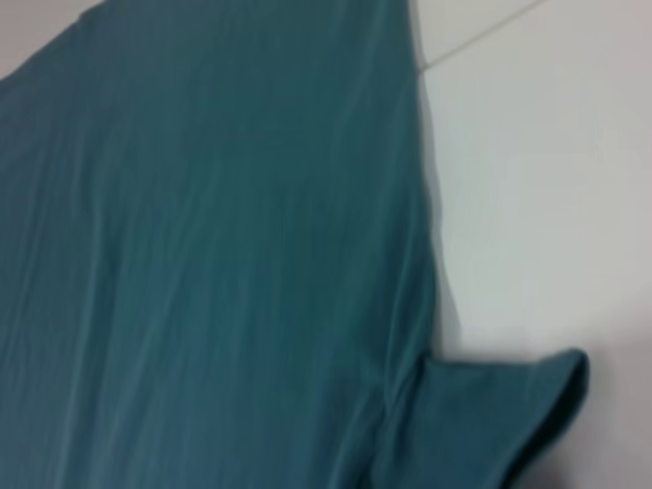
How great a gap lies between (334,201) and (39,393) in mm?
252

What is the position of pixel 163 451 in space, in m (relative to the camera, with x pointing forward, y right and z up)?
(0.331, -0.090, -0.109)

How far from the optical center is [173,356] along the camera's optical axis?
35.6cm

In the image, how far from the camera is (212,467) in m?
0.305

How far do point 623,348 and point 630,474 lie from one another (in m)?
0.042

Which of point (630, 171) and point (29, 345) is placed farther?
point (29, 345)

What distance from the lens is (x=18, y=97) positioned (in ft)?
2.172

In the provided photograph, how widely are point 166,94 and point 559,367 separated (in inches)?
14.49

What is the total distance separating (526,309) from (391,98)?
0.476ft

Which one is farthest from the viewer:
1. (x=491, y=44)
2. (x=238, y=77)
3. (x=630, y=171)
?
(x=238, y=77)

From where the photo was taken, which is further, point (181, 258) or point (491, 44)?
point (181, 258)

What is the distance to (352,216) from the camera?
0.316 meters

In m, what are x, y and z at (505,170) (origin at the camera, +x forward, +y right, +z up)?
(0.274, 0.077, 0.034)

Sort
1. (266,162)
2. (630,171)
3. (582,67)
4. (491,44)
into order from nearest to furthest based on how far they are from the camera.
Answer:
(630,171), (582,67), (491,44), (266,162)

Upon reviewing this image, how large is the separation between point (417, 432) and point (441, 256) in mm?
77

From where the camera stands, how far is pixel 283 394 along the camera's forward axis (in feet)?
0.970

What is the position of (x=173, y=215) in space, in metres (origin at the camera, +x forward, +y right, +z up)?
(0.412, -0.105, 0.021)

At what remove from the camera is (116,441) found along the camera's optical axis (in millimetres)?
355

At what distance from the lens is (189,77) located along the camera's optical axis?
0.470 m

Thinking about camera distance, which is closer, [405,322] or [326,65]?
[405,322]

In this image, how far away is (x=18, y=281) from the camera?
0.500 metres

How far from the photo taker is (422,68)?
33.1 centimetres

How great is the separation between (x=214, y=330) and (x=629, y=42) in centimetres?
24.6
